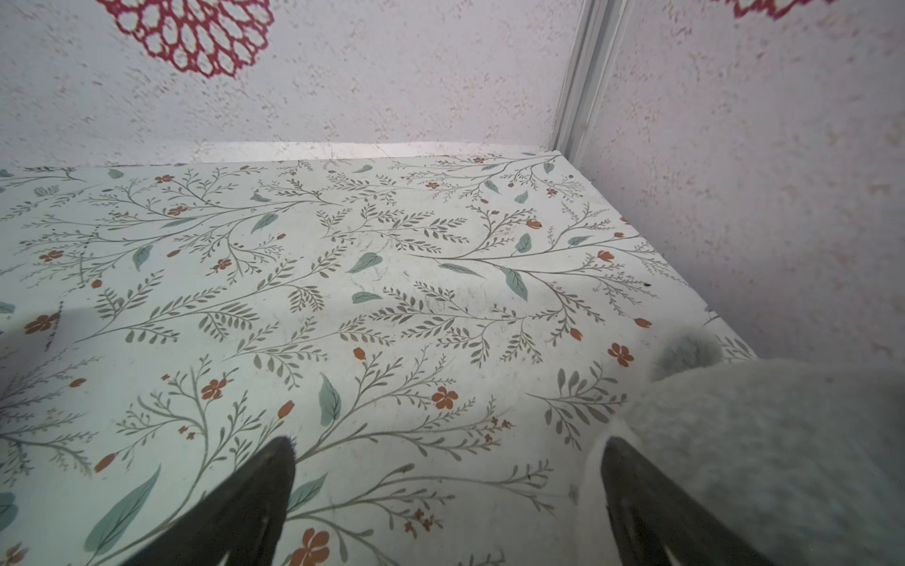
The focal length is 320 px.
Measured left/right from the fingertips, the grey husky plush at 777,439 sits 0.085 m to the right.
